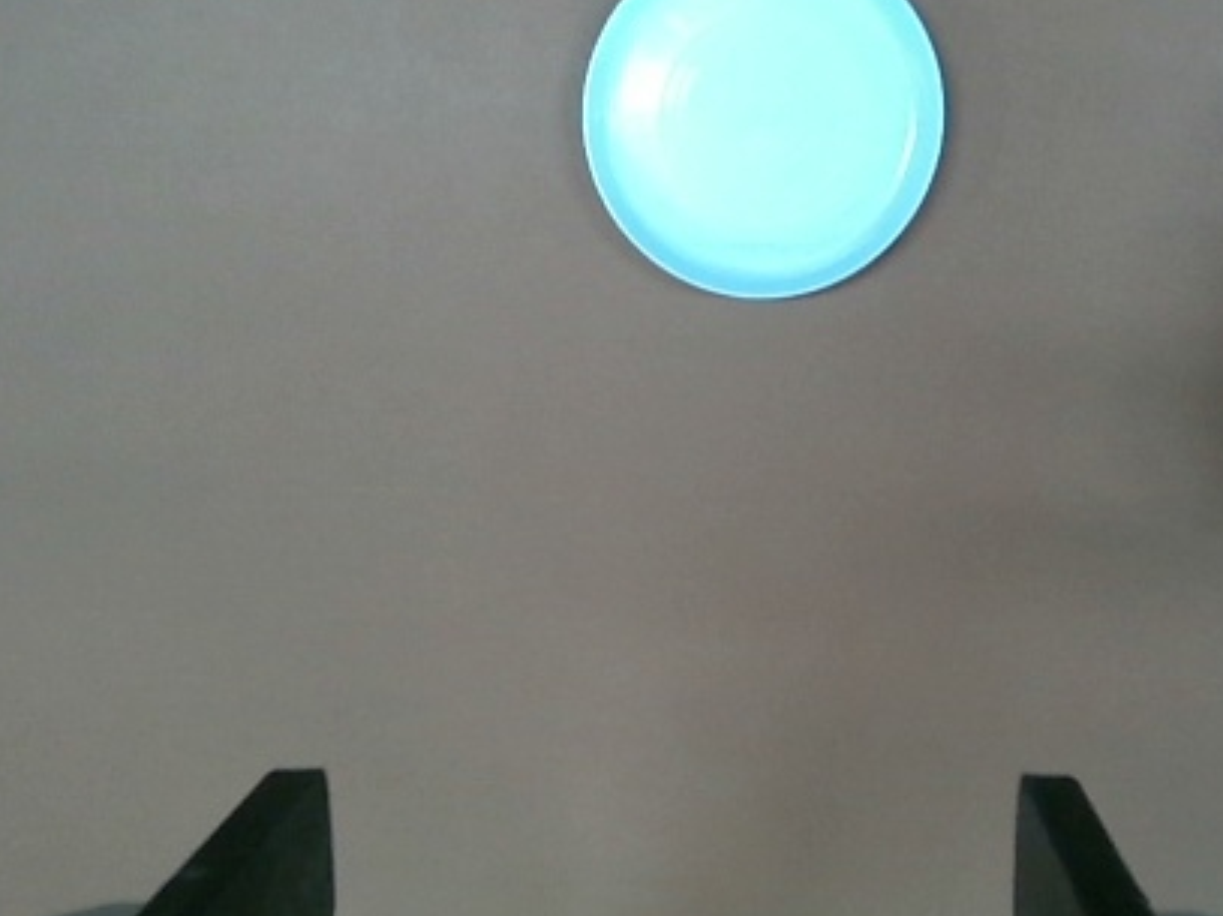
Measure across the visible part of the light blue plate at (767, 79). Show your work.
Physical size ≈ 18.4 cm
Edges: (584, 112), (942, 112)
Size in the image = 942 - 584 = 358 px
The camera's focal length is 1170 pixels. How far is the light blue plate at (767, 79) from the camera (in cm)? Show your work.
Depth = focal length × physical size / size in the image = 1170 × 18.4 / 358 = 60.1 cm
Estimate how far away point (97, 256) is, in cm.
64.4
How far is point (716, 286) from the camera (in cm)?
61.6
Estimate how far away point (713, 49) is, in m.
0.601
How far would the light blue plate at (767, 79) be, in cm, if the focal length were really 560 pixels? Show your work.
Depth = focal length × physical size / size in the image = 560 × 18.4 / 358 = 28.8 cm
